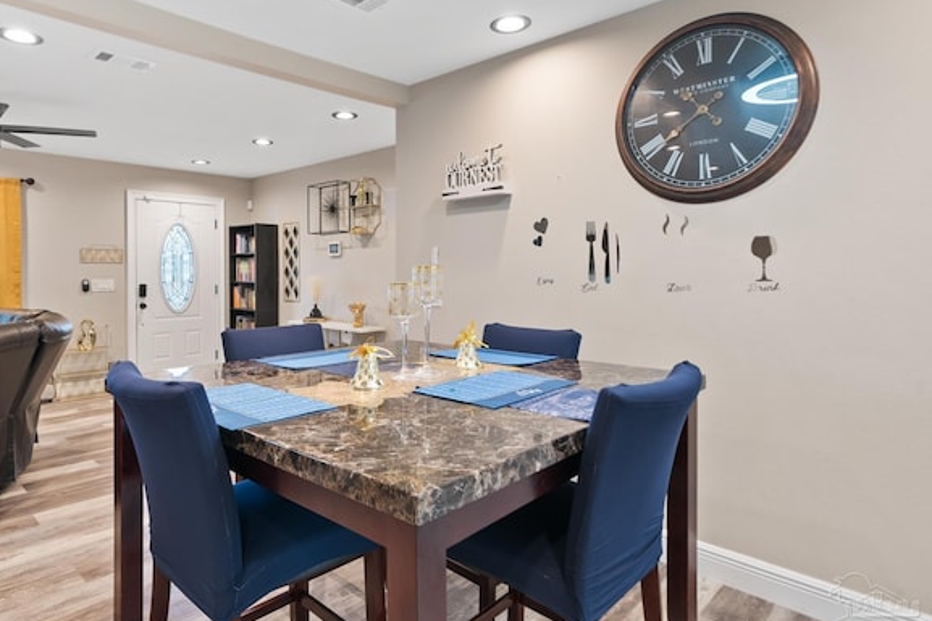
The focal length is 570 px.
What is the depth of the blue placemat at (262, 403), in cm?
134.3
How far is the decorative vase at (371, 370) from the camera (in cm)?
154.0
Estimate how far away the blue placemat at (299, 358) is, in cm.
199.5
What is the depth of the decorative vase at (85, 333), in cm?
571.9
